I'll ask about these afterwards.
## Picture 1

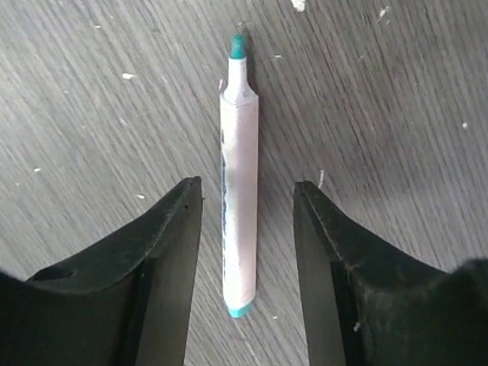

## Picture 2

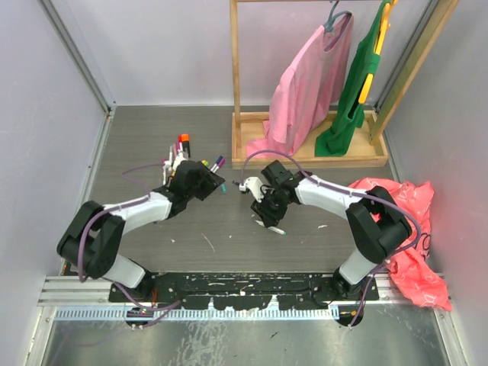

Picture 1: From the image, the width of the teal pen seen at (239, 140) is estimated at thirteen millimetres.
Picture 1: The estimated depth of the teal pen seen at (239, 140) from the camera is one hundred fifty-six millimetres.
